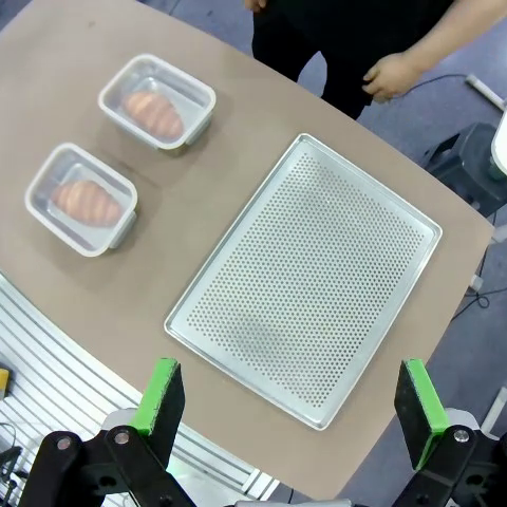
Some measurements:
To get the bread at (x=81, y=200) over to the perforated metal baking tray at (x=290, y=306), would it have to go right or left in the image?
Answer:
right
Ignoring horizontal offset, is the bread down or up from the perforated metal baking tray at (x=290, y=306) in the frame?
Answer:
up
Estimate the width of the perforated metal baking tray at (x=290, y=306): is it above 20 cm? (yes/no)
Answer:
yes
